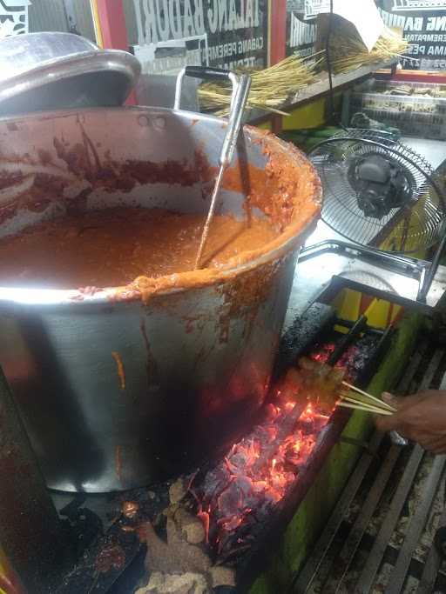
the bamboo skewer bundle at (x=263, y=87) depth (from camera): 1471 mm
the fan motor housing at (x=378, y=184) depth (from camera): 1172 mm
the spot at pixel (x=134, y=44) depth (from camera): 1164 mm
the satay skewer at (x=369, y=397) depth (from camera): 965 mm
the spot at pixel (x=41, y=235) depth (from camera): 1061 mm
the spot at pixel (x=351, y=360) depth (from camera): 1047 mm
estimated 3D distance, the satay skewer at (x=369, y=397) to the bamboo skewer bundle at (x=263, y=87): 848 mm
